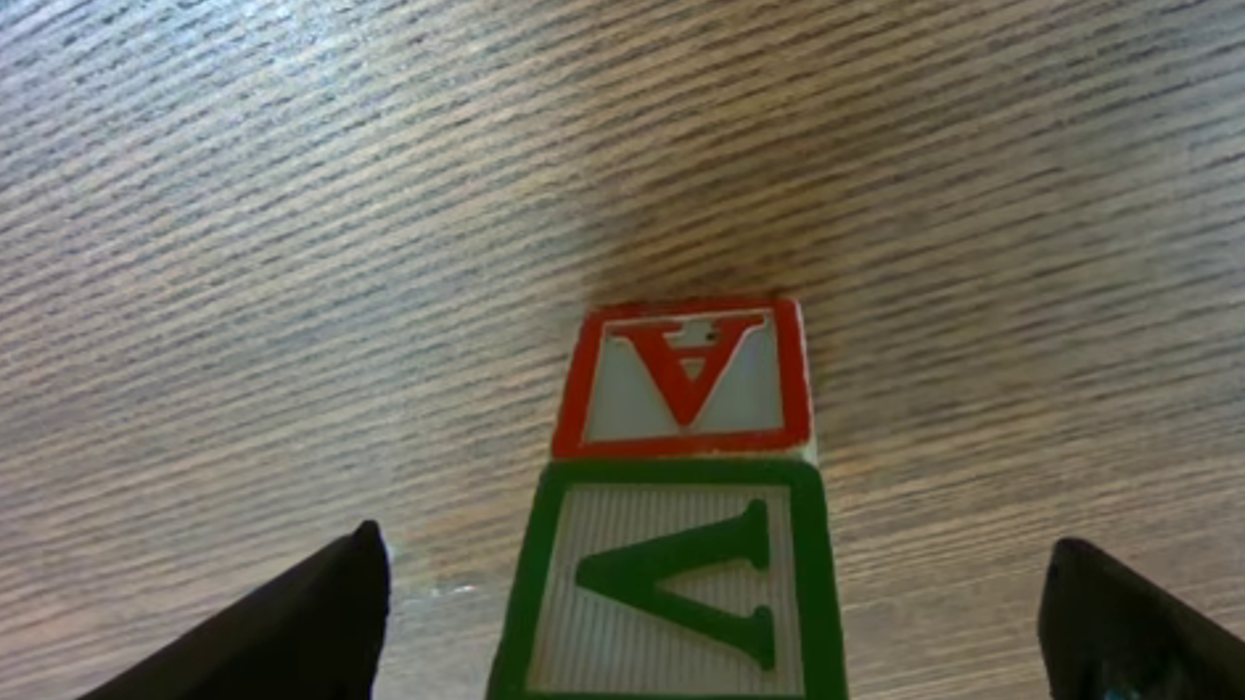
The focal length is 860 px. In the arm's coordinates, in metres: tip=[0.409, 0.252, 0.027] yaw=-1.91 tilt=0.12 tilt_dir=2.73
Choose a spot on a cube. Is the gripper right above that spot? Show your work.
Cube: at (683, 379)
Where the gripper would land: (716, 370)
Offset right in the image ≈ -0.003 m
Offset up in the image ≈ 0.016 m
Image right, in the arm's axes = (cos(yaw), sin(yaw)) = (cos(-1.91), sin(-1.91)) = (-0.333, -0.943)
Image up, in the arm's axes = (-sin(yaw), cos(yaw)) = (0.943, -0.333)
Move = offset right × image right + offset up × image up = -0.003 × (-0.333, -0.943) + 0.016 × (0.943, -0.333) = (0.016, -0.002) m
New position = tip + move = (0.409, 0.252) + (0.016, -0.002) = (0.425, 0.250) m
Length of the move = √(0.016² + (-0.002)²) = 0.016 m
Lined up (within 0.02 m)? 0.016 < 0.02, so yes
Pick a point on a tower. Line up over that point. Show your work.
Tower: at (670, 484)
Where the gripper would land: (716, 370)
Offset right in the image ≈ -0.004 m
Offset up in the image ≈ 0.014 m, ignoring height (the point only appears below the landing spot because of the viewpoint)
Image right, in the arm's axes = (cos(yaw), sin(yaw)) = (cos(-1.91), sin(-1.91)) = (-0.333, -0.943)
Image up, in the arm's axes = (-sin(yaw), cos(yaw)) = (0.943, -0.333)
Move = offset right × image right + offset up × image up = -0.004 × (-0.333, -0.943) + 0.014 × (0.943, -0.333) = (0.015, -0.001) m
New position = tip + move = (0.409, 0.252) + (0.015, -0.001) = (0.424, 0.251) m
Length of the move = √(0.015² + (-0.001)²) = 0.015 m
Already lined up (within 0.02 m)? 0.015 < 0.02, so yes
